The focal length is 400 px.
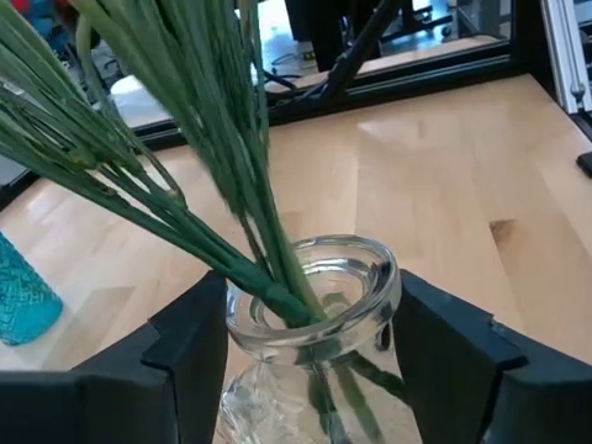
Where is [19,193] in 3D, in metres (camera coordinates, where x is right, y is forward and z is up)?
(-0.450, 0.619, 0.047)

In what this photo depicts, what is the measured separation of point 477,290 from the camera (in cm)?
24.5

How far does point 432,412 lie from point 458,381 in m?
0.013

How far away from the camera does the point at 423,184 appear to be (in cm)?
34.9

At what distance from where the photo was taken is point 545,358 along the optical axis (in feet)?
0.209

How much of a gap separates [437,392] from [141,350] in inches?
2.20

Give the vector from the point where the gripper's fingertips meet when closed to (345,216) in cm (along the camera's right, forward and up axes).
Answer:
(3.8, 23.1, 2.5)

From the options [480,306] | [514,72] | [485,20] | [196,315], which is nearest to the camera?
[196,315]

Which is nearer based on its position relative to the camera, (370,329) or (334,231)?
(370,329)

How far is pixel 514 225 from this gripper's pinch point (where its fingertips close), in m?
0.224

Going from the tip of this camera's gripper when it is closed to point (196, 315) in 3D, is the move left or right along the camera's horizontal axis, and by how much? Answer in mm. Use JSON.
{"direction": "left", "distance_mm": 23}

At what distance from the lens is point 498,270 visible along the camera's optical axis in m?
0.252

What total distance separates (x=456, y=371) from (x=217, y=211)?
0.356m

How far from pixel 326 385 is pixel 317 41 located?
1.104 meters

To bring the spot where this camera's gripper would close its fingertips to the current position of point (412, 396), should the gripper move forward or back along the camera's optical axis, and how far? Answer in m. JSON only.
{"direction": "back", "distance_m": 0.021}

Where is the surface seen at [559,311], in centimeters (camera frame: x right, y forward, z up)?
(14.0, 22.0, -4.8)

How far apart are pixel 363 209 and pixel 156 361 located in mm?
297

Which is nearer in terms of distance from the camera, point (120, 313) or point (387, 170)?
point (120, 313)

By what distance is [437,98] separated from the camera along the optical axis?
0.479 m

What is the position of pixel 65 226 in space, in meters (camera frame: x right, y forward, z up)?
(-0.292, 0.487, -0.005)

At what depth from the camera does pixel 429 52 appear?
0.574m

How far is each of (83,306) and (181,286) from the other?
0.097 metres

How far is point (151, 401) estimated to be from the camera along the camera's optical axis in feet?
0.158

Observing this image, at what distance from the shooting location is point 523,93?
17.01 inches

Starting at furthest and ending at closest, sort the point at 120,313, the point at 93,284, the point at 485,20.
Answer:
1. the point at 485,20
2. the point at 93,284
3. the point at 120,313

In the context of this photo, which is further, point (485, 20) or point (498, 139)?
point (485, 20)

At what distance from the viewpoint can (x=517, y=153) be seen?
0.348 m
